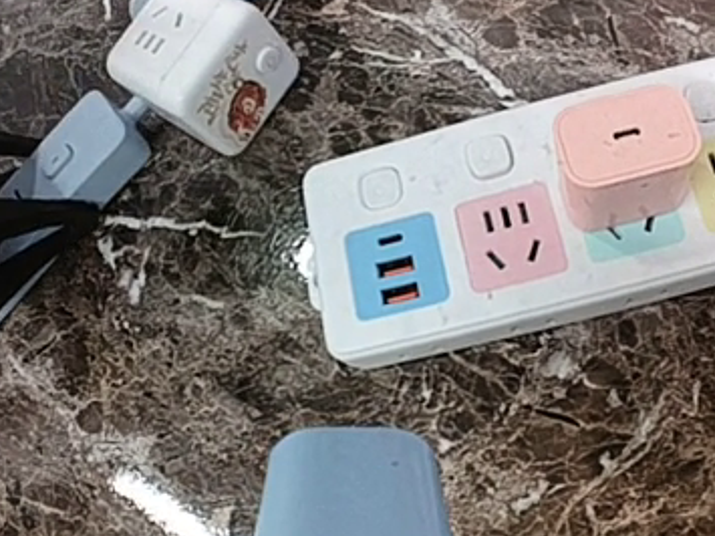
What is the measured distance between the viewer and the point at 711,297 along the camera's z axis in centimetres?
23.3

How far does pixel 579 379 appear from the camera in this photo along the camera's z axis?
0.794 ft

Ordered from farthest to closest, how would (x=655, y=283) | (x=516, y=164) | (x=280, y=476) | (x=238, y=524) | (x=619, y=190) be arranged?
1. (x=238, y=524)
2. (x=516, y=164)
3. (x=655, y=283)
4. (x=619, y=190)
5. (x=280, y=476)

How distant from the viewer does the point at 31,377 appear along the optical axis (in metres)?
0.32

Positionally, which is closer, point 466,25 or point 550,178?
point 550,178

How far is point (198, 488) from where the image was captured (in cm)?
27.8

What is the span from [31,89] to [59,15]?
0.178 feet

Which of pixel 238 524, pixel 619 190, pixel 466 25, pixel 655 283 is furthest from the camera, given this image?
pixel 466 25

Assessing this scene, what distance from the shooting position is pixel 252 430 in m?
0.28

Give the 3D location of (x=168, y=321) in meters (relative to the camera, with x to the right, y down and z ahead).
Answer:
(-0.086, 0.024, 0.304)

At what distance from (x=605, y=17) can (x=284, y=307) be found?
0.19m

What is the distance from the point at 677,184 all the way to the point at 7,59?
0.40 meters

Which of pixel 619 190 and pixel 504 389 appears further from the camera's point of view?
pixel 504 389

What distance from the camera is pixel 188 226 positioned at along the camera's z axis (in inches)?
12.38

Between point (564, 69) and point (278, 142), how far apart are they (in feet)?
0.43

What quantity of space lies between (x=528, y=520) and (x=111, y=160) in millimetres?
241

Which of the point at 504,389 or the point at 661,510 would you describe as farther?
the point at 504,389

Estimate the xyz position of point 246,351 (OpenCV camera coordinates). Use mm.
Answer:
(-47, 35, 288)

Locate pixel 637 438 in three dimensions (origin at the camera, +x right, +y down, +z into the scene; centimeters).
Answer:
(10.1, 6.1, 22.9)

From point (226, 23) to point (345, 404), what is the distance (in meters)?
0.16

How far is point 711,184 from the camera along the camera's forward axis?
0.704 feet

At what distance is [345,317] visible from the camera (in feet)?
0.80

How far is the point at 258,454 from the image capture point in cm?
27.4
